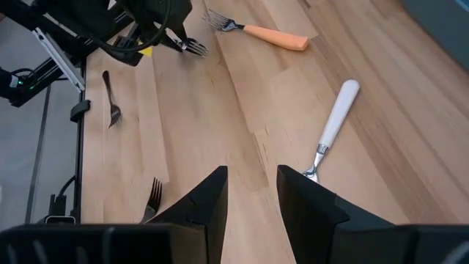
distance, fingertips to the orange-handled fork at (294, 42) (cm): 26.1
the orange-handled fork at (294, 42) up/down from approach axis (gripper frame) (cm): up: 5.6
